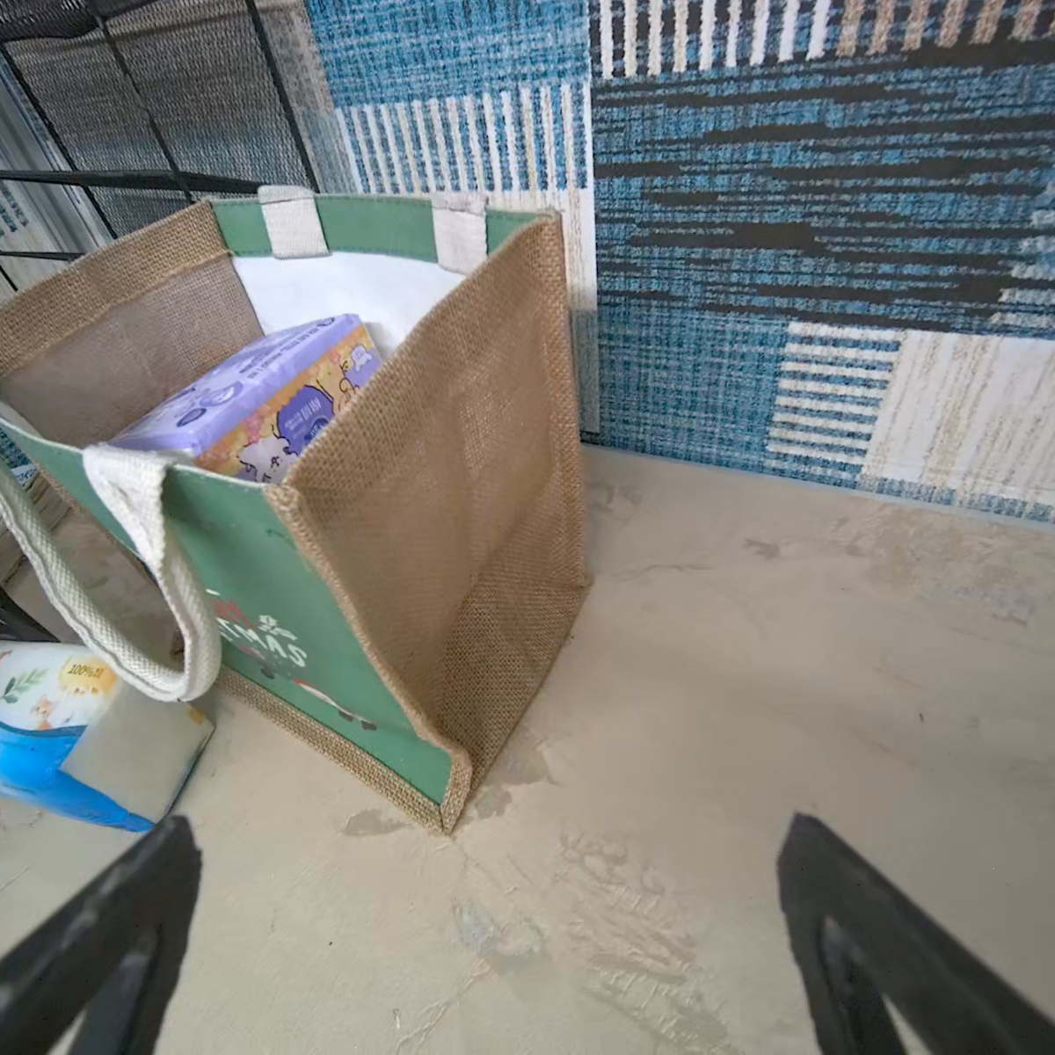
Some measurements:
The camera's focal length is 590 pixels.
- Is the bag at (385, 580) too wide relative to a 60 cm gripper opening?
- No
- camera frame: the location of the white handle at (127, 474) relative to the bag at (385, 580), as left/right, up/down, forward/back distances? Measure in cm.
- Left 7.1 cm; up 3.4 cm; back 4.5 cm
